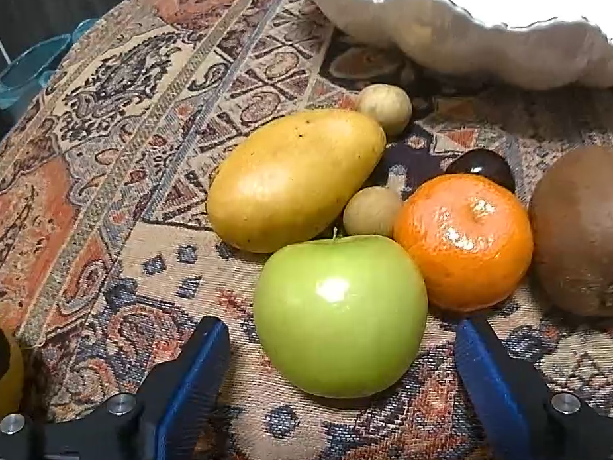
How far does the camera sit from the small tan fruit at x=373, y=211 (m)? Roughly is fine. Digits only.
0.14
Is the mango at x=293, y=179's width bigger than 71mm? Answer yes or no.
No.
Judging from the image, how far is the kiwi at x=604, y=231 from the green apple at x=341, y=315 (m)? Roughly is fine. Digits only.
0.08
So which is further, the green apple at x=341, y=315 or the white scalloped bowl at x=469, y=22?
white scalloped bowl
